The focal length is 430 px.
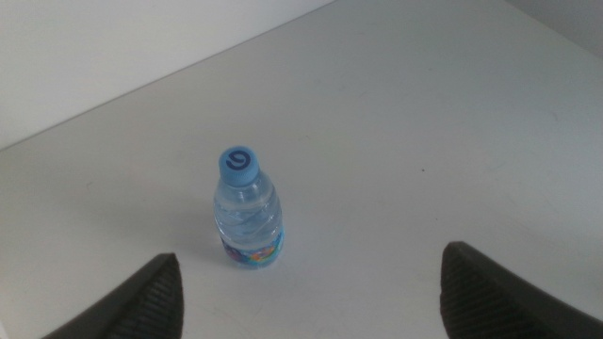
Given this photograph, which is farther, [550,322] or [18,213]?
[18,213]

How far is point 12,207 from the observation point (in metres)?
0.509

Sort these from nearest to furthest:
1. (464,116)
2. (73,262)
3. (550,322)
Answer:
(550,322), (73,262), (464,116)

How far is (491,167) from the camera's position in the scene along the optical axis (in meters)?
0.540

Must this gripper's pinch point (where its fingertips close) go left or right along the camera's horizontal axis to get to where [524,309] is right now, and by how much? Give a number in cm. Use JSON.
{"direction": "right", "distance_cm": 3.8}

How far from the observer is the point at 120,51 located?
1.854 ft

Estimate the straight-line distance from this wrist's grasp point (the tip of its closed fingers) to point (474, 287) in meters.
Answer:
0.040

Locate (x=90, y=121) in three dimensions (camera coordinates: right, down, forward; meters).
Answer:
(-0.296, -0.068, 0.589)

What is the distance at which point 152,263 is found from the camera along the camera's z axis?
108mm

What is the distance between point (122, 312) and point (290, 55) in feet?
2.045

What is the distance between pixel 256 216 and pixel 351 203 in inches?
6.65

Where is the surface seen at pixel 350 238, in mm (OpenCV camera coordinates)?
(50, 76, 482)

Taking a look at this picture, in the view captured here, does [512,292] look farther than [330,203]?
No

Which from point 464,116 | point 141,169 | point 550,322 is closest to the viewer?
point 550,322

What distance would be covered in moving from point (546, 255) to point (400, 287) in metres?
0.168

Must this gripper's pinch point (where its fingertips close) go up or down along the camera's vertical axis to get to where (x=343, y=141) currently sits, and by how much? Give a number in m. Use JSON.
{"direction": "up", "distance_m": 0.069}

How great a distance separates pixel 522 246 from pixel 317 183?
0.793ft

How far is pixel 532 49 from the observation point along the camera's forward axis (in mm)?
675

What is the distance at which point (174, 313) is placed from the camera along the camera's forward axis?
0.110 m

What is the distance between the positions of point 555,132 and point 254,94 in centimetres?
41.4

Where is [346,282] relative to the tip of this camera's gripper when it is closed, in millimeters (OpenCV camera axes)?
(39, 89, 332)

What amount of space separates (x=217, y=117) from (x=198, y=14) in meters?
0.147

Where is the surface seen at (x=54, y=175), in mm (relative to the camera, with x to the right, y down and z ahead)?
(-315, 5, 536)

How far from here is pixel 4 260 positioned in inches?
18.47

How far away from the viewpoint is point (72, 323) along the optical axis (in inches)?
3.21

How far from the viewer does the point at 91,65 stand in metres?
0.555
